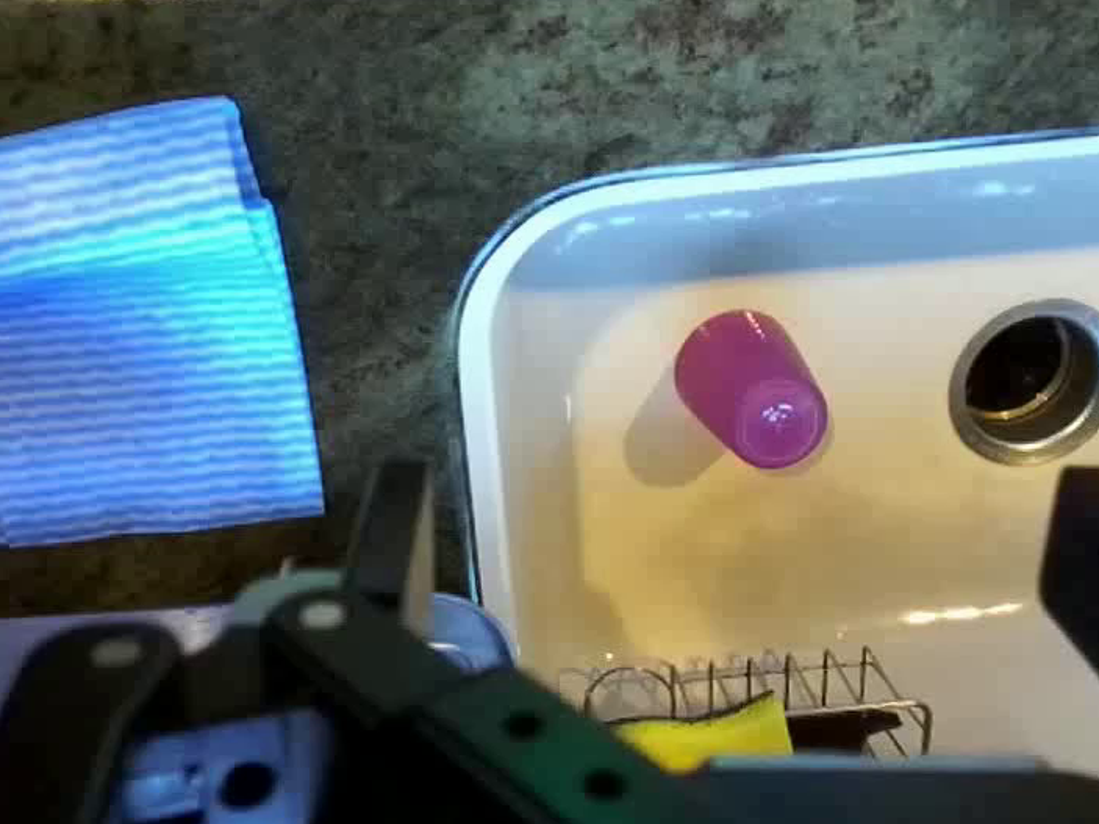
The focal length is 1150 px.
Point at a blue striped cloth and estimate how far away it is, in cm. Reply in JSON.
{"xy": [86, 335], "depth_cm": 42.6}
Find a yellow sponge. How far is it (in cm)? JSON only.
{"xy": [705, 737], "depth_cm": 59.8}
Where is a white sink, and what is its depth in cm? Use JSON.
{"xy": [486, 412], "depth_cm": 46.4}
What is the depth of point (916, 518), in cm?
74.5
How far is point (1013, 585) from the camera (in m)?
0.766
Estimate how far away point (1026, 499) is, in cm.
74.5
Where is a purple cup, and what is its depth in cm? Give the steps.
Location: (752, 388)
Edges: (703, 424), (802, 358)
Size in the image = sqrt((802 - 703)**2 + (424 - 358)**2) = 119 px
Physical size ~ 6.7 cm
Depth = focal length * physical size / size in the image = 1150 * 6.7 / 119 = 64.7 cm
